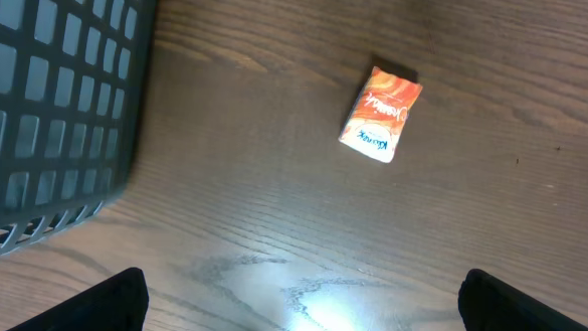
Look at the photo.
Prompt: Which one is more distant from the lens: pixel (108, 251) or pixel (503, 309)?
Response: Pixel (108, 251).

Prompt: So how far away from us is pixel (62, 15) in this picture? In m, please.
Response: About 0.213 m.

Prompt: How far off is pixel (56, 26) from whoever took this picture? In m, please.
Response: About 0.209 m.

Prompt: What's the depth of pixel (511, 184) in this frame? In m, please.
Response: About 0.303 m.

